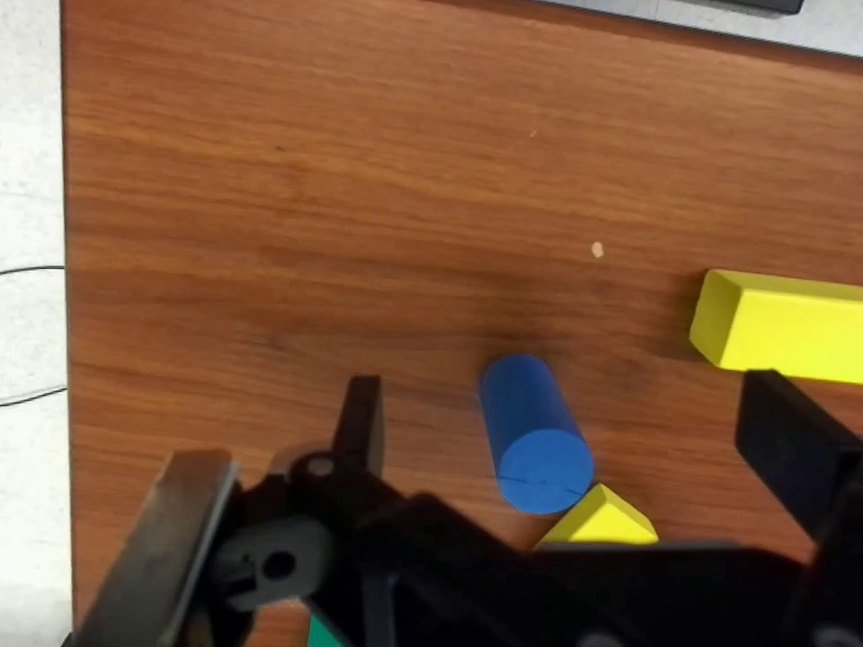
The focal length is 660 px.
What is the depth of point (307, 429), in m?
0.262
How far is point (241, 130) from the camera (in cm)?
22.6
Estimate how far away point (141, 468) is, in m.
0.266
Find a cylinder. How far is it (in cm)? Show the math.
Position in the image: (542, 456)
Opposite edges: (489, 443), (575, 424)
Apparent span = √((575 - 489)² + (443 - 424)²) = 88 px
Actual span ≈ 2.9 cm
Depth = focal length · actual span / apparent span = 660 · 2.9 / 88 = 21.8 cm
